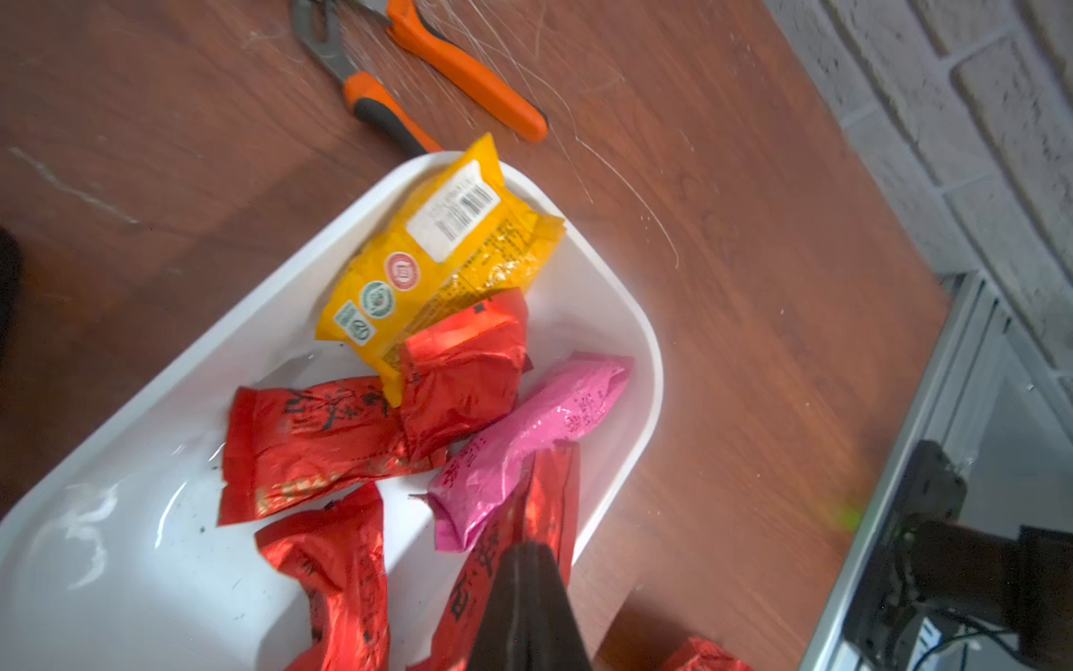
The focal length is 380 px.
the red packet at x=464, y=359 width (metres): 0.061
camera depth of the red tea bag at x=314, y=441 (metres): 0.173
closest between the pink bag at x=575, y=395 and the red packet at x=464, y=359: red packet
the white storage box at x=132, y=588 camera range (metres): 0.163
